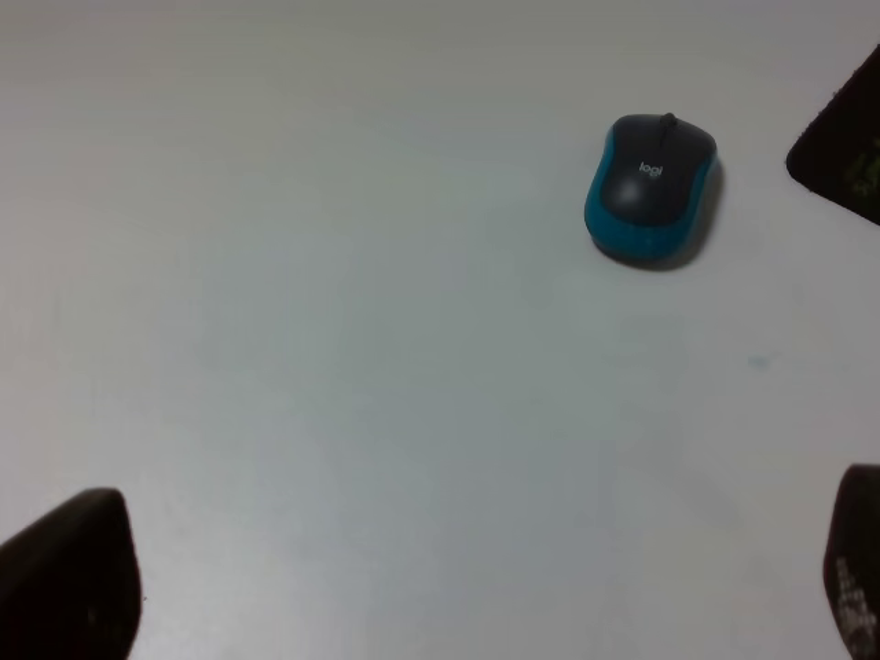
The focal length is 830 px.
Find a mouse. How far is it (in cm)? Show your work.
Pixel: (657, 161)
Opposite edges: (625, 261), (673, 116)
Apparent size = √((673 − 625)² + (261 − 116)²) = 153 px
Real size ≈ 7.9 cm
Depth = focal length × real size / apparent size = 830 × 7.9 / 153 = 42.9 cm
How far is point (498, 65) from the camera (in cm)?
51.3
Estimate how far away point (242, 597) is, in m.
0.348
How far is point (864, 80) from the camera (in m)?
0.490
